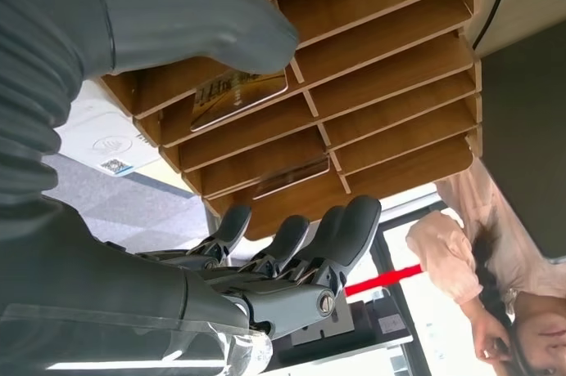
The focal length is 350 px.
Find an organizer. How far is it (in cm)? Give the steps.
Position in the image: (376, 110)
Edges: (160, 151), (471, 49)
Size in the image = sqrt((471 - 160)^2 + (151 - 49)^2) = 327 px
Real size ≈ 20.1 cm
Depth = focal length * real size / size in the image = 350 * 20.1 / 327 = 21.5 cm
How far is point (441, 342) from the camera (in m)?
3.092
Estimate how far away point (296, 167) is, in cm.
24.8
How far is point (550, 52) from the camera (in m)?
0.316
